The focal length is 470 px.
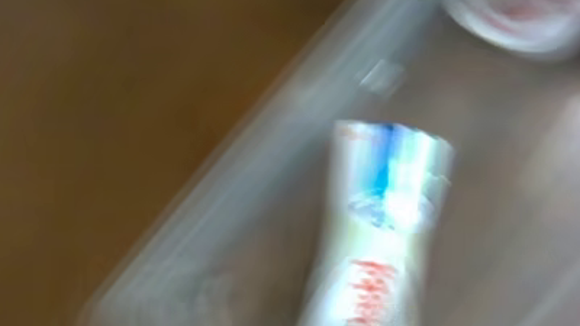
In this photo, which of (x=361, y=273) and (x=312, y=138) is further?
(x=312, y=138)

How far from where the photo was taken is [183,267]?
0.890 feet

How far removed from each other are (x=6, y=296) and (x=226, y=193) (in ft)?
0.510

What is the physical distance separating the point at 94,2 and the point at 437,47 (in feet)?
0.730

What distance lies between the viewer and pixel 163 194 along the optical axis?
0.281 m

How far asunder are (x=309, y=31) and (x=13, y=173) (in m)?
0.212

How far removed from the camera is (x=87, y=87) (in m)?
0.300

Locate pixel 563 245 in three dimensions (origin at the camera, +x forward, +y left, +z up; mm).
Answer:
(263, -143, -44)

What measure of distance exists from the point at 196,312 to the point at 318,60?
16.7cm

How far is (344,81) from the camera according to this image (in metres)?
0.290

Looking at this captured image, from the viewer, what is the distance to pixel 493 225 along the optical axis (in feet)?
0.876

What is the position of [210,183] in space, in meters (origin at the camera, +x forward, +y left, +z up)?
(0.281, 0.048, -0.012)

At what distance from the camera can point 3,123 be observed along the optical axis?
299mm

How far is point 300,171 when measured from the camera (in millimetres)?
280

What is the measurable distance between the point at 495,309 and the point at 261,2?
225mm

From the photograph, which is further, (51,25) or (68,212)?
(51,25)

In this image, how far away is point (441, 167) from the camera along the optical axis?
0.904 feet

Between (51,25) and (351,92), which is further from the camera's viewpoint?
(51,25)

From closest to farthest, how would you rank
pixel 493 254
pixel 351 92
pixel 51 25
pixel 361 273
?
pixel 361 273
pixel 493 254
pixel 351 92
pixel 51 25

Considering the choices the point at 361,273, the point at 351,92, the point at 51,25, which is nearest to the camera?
the point at 361,273

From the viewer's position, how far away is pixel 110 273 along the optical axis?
27.3 centimetres

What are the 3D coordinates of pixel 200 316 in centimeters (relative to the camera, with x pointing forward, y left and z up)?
(26.5, 5.2, -8.9)

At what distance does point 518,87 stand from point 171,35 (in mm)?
209
